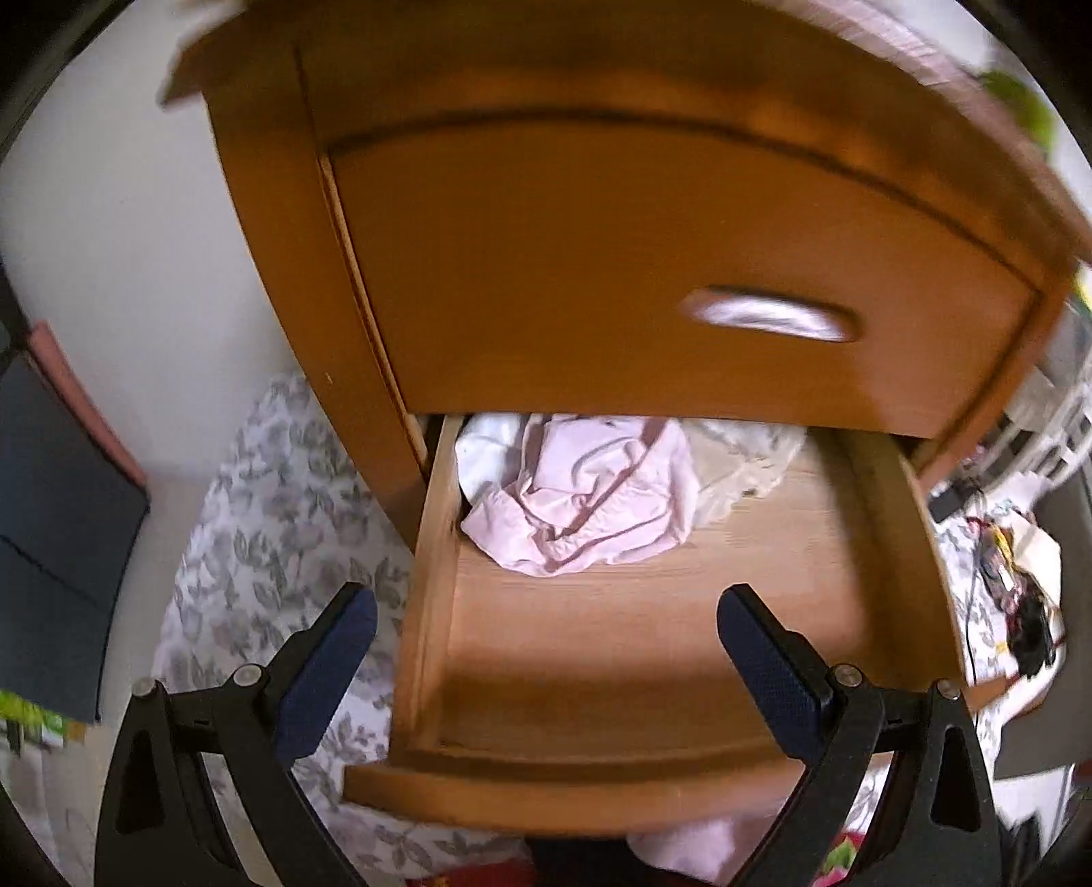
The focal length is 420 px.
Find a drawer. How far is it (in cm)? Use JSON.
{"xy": [532, 260], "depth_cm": 15.0}
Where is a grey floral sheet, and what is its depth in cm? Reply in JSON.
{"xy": [290, 525], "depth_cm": 49.0}
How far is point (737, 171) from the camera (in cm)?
11.0
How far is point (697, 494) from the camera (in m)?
0.26
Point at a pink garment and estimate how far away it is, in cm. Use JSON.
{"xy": [600, 488], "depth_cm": 25.5}
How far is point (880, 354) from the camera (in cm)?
16.7
